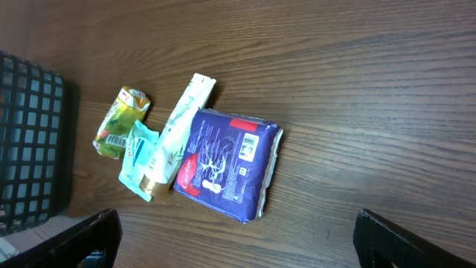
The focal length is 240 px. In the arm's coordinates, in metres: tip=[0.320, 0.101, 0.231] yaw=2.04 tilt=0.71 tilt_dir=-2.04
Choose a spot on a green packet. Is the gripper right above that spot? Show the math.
Green packet: pixel (129, 107)
Where the gripper would land: (321, 181)
Error right in the image ≈ -0.319 m
Error up in the image ≈ 0.119 m
Image right, in the arm's axes = (cos(yaw), sin(yaw)) = (cos(2.04), sin(2.04)) = (-0.452, 0.892)
Image up, in the arm's axes = (-sin(yaw), cos(yaw)) = (-0.892, -0.452)
Move = error right × image right + error up × image up = -0.319 × (-0.452, 0.892) + 0.119 × (-0.892, -0.452) = (0.038, -0.338) m
New position = tip + move = (0.320, 0.101) + (0.038, -0.338) = (0.358, -0.237) m
Distance to move = √(0.038² + (-0.338)²) = 0.340 m
Lined up (within 0.02 m)? 0.340 ≥ 0.02, so no
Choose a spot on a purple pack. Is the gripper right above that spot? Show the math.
Purple pack: pixel (227, 167)
Where the gripper would land: (321, 181)
Error right in the image ≈ -0.107 m
Error up in the image ≈ 0.017 m
Image right, in the arm's axes = (cos(yaw), sin(yaw)) = (cos(2.04), sin(2.04)) = (-0.452, 0.892)
Image up, in the arm's axes = (-sin(yaw), cos(yaw)) = (-0.892, -0.452)
Move = error right × image right + error up × image up = -0.107 × (-0.452, 0.892) + 0.017 × (-0.892, -0.452) = (0.033, -0.103) m
New position = tip + move = (0.320, 0.101) + (0.033, -0.103) = (0.353, -0.002) m
Distance to move = √(0.033² + (-0.103)²) = 0.108 m
Lined up (within 0.02 m)? 0.108 ≥ 0.02, so no
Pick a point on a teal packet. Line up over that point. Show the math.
Teal packet: pixel (143, 138)
Where the gripper would land: (321, 181)
Error right in the image ≈ -0.297 m
Error up in the image ≈ 0.063 m
Image right, in the arm's axes = (cos(yaw), sin(yaw)) = (cos(2.04), sin(2.04)) = (-0.452, 0.892)
Image up, in the arm's axes = (-sin(yaw), cos(yaw)) = (-0.892, -0.452)
Move = error right × image right + error up × image up = -0.297 × (-0.452, 0.892) + 0.063 × (-0.892, -0.452) = (0.078, -0.293) m
New position = tip + move = (0.320, 0.101) + (0.078, -0.293) = (0.398, -0.192) m
Distance to move = √(0.078² + (-0.293)²) = 0.303 m
Lined up already (within 0.02 m)? 0.303 ≥ 0.02, so no
